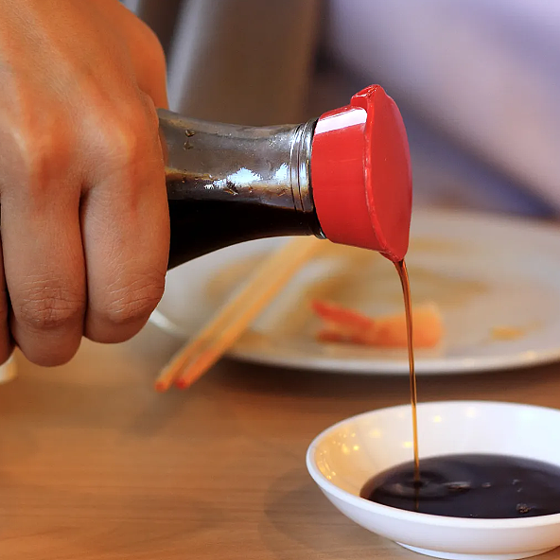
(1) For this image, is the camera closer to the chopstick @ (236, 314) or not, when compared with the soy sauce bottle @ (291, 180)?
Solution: no
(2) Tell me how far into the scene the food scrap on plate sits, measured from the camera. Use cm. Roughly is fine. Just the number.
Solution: 46
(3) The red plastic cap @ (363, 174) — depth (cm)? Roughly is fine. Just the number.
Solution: 31
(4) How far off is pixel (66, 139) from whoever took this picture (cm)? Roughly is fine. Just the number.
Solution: 31
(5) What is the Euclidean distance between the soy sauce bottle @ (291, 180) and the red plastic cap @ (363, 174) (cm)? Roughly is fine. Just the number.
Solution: 2
